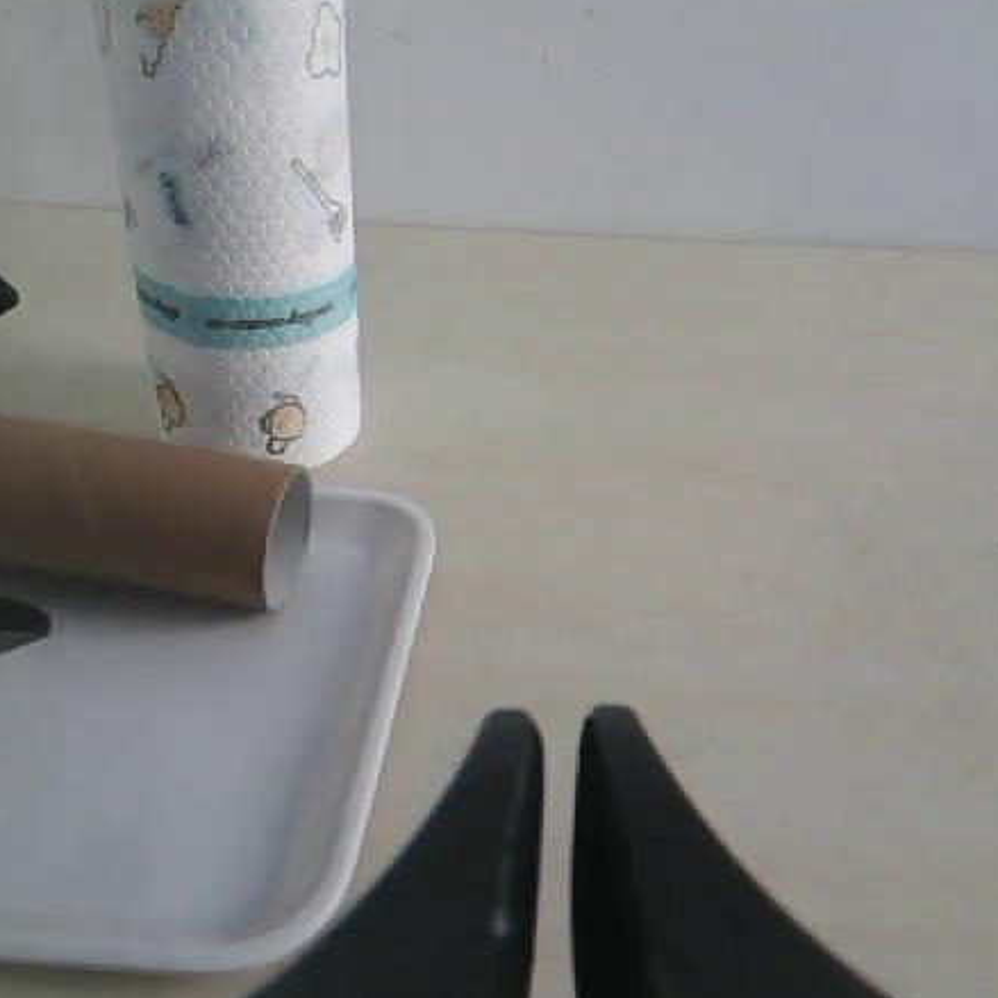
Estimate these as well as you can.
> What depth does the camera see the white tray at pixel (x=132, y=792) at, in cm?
32.1
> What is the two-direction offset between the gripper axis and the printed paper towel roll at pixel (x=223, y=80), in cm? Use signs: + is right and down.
-10.8, -6.8
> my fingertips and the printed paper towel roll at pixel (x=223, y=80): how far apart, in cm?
31.3
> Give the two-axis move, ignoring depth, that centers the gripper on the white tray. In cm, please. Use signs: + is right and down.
-12.2, 12.1
